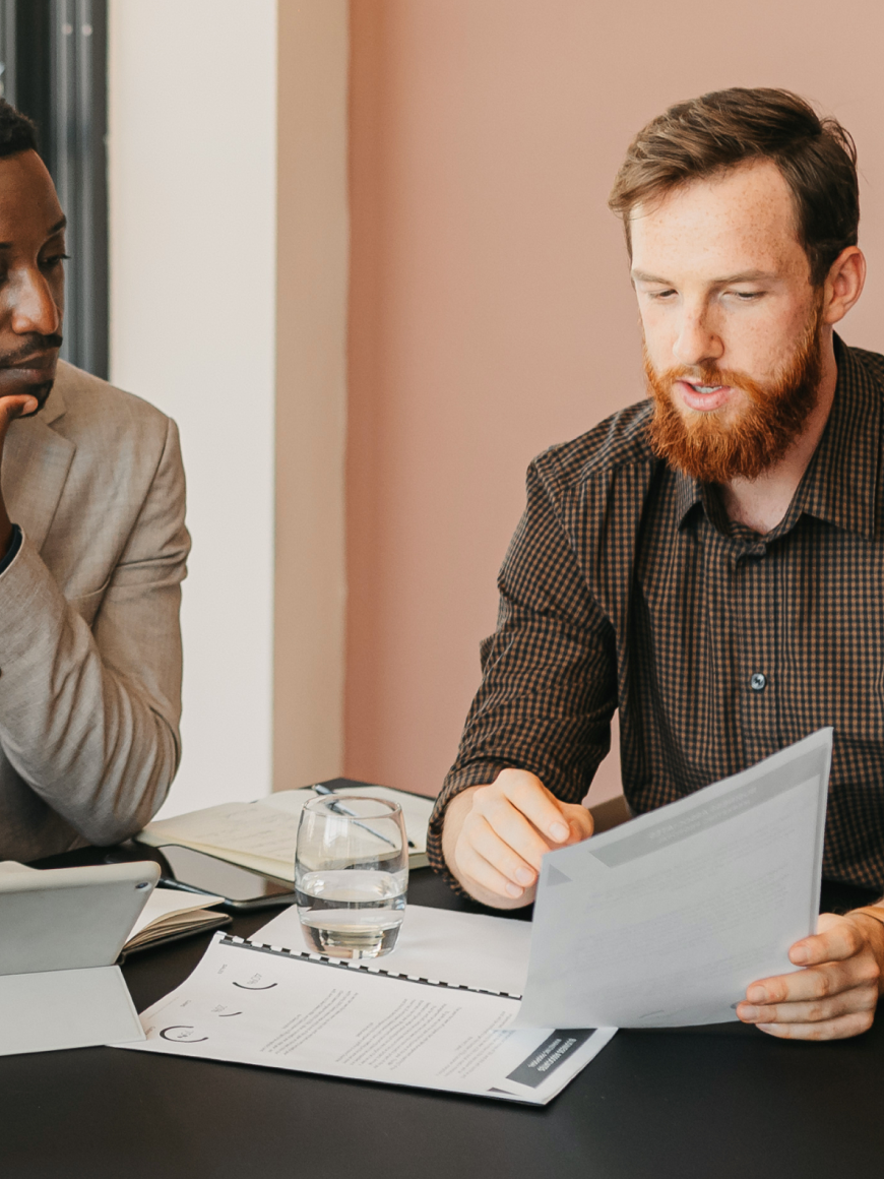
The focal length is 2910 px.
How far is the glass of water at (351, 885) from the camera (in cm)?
219.0
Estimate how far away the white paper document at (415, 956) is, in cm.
221.6
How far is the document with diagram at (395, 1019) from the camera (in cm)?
205.9
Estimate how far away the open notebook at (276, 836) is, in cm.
252.6
